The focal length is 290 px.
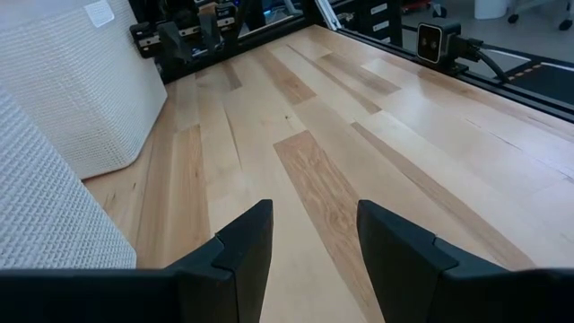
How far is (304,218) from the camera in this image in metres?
0.251

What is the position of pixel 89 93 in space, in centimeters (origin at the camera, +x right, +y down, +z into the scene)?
(-25.8, -9.1, 37.0)

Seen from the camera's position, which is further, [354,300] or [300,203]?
[300,203]

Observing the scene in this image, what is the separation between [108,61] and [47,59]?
8.7 centimetres

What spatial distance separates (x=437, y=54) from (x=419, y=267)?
39.5 centimetres

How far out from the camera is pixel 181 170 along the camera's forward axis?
1.197 ft

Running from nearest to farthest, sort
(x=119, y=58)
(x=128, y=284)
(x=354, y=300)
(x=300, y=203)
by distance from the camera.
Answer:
(x=128, y=284) → (x=354, y=300) → (x=300, y=203) → (x=119, y=58)

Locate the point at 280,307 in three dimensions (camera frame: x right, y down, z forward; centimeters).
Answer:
(-0.7, 9.9, 20.1)

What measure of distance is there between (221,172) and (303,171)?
0.103 meters

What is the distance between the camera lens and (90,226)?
0.685 ft

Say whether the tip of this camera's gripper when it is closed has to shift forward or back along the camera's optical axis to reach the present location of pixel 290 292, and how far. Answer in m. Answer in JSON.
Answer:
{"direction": "forward", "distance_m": 0.098}

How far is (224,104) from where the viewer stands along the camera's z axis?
0.474m

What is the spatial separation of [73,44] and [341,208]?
0.384 m

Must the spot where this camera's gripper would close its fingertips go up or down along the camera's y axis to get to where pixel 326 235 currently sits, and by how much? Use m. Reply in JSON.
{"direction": "down", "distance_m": 0.038}

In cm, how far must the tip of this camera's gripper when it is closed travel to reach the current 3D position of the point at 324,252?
12.3

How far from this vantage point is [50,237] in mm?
163

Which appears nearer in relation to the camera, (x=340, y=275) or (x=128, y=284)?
(x=128, y=284)

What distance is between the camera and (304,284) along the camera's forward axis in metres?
0.208

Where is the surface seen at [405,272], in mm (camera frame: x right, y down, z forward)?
(29, 27, 71)

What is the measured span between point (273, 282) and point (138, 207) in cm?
20.6

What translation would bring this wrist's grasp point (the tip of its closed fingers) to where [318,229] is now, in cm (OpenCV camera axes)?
(1.4, 3.4, 12.8)

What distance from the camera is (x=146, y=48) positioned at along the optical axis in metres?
0.512

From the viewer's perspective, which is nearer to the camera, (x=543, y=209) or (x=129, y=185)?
(x=543, y=209)

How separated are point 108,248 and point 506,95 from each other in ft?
1.264

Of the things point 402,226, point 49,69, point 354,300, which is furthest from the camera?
point 49,69

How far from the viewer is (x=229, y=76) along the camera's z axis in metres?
0.579

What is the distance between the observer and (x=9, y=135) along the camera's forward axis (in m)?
0.172
